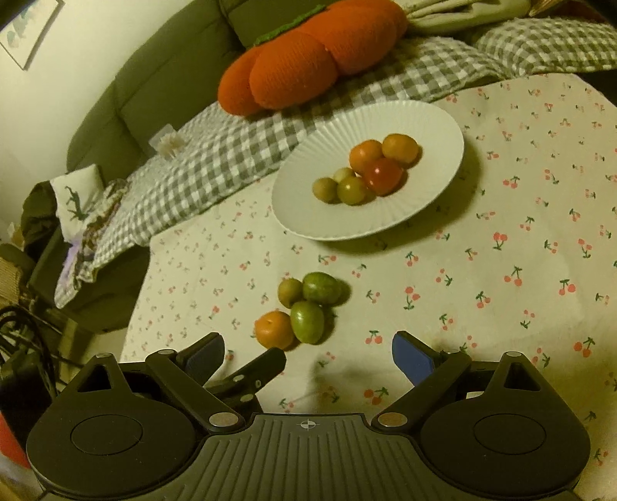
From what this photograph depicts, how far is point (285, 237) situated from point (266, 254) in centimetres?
2.9

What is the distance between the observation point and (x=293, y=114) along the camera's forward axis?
0.389 metres

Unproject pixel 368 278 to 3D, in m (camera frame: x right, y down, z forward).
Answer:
(0.049, 0.010, 0.238)

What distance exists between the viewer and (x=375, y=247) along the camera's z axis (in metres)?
0.248

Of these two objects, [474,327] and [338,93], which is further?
[338,93]

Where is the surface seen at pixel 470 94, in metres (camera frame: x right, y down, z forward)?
(0.198, -0.212, 0.267)

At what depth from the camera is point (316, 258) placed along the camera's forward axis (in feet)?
0.917

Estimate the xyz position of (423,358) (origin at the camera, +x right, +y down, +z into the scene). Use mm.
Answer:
(43, 35, 98)

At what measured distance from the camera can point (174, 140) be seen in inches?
23.55

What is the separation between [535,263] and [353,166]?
20.3cm

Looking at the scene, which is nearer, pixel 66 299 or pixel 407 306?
pixel 407 306

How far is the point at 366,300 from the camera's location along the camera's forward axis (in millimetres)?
229

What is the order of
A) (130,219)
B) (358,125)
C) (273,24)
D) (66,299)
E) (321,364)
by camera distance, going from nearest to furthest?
(321,364) < (358,125) < (130,219) < (273,24) < (66,299)

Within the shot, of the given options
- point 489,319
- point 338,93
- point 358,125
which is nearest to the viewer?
point 489,319

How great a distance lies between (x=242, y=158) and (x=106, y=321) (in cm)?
109.9

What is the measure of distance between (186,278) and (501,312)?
38.9 centimetres

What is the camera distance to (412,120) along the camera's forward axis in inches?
10.86

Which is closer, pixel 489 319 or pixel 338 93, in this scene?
pixel 489 319

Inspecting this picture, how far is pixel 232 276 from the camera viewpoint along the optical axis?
34.1 cm

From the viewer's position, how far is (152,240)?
50.4cm

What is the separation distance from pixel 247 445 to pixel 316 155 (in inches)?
13.19

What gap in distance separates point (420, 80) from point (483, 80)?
0.290 feet

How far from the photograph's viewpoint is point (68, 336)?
144.6 centimetres
